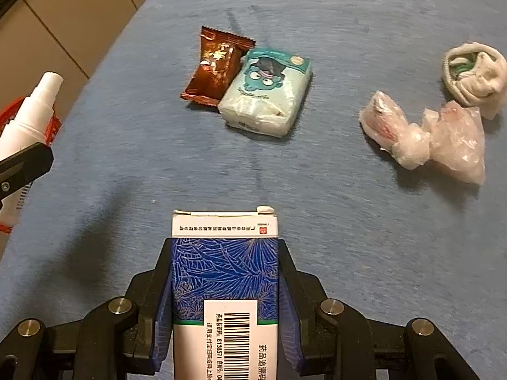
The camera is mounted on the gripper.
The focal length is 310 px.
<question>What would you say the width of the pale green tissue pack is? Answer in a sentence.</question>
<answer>From the image, the width of the pale green tissue pack is estimated at 0.056 m.</answer>
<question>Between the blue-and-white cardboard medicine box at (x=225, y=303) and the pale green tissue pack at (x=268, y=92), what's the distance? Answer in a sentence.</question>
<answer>Measured point to point, the blue-and-white cardboard medicine box and the pale green tissue pack are 0.171 m apart.</answer>
